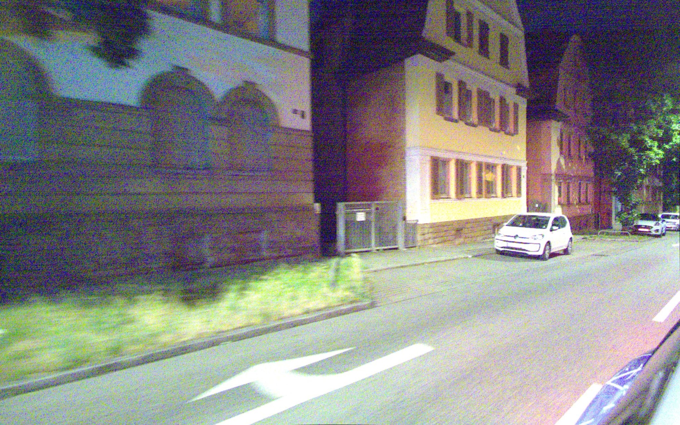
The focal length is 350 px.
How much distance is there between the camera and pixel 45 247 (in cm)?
584

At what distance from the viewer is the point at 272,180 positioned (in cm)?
866

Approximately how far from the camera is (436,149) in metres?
13.2

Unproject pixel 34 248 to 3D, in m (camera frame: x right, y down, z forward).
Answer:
(-4.91, 0.64, 5.74)

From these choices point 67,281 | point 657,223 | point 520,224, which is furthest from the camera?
point 657,223

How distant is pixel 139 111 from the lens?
6.75 meters

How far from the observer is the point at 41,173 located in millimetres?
5840

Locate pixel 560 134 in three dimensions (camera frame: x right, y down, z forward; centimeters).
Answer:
(1389, -439, 2167)

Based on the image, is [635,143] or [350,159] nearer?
[350,159]

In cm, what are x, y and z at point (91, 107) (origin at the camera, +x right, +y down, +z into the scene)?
(-435, -173, 628)

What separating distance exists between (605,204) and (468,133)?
25142mm

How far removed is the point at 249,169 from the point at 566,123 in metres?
22.0

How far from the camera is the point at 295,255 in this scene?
29.9ft

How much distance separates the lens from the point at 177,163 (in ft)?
24.1

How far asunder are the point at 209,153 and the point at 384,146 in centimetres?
785

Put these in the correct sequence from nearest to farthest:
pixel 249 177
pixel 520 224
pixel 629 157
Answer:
1. pixel 249 177
2. pixel 520 224
3. pixel 629 157

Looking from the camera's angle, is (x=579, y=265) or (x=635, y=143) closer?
(x=579, y=265)

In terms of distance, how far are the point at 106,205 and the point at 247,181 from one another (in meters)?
2.84

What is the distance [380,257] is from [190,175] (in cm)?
538

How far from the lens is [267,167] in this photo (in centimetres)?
875

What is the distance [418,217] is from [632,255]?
24.5 ft

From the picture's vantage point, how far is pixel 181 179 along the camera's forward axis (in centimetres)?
726

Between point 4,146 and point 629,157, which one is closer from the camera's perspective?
point 4,146
